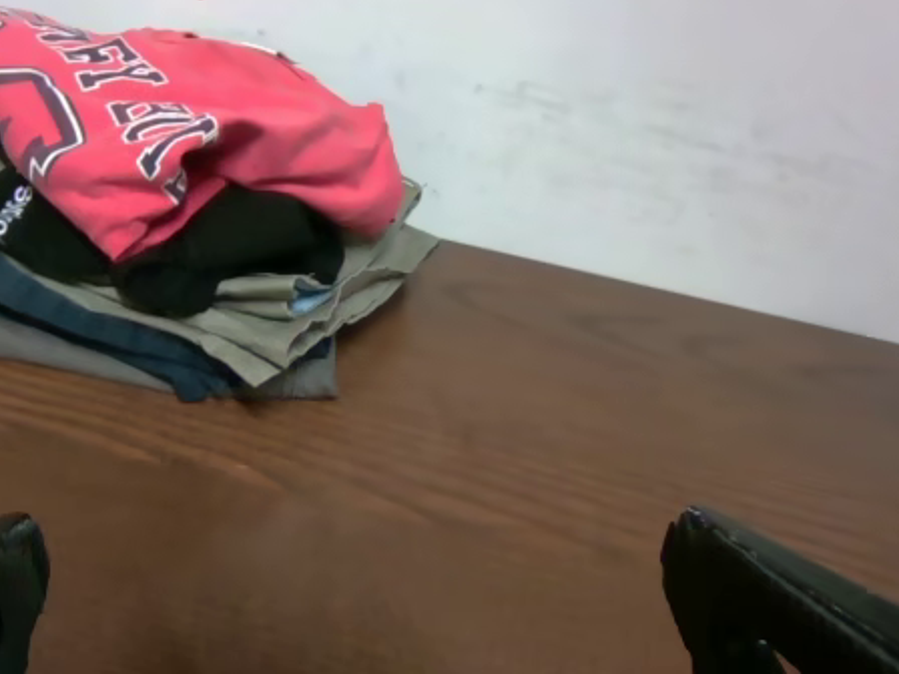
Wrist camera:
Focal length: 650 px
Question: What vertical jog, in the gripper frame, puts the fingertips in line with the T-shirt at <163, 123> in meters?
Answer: 0.017 m up

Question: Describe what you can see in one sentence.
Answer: A pile of clothes, with a pinkish-red lettered garment on top, sits on a brown wooden surface against a pale wall, with black gripper parts at the bottom edges.

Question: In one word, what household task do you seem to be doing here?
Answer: Laundry

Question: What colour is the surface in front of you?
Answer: The surface is brown.

